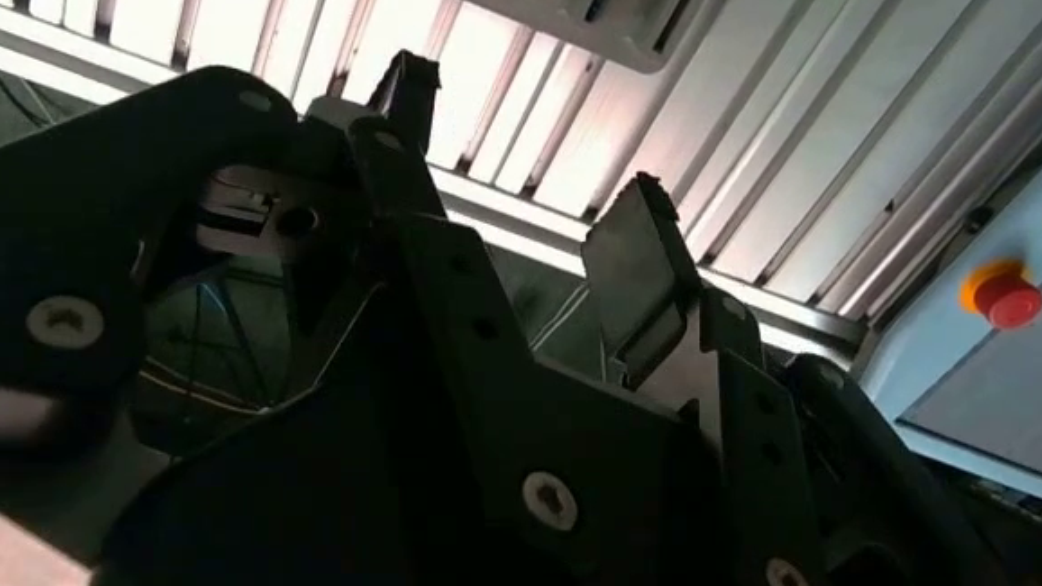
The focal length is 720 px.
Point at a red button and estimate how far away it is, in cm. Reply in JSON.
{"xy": [1012, 302], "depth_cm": 37.5}
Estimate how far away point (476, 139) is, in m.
0.397
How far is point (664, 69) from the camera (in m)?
0.372
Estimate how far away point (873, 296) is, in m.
0.446
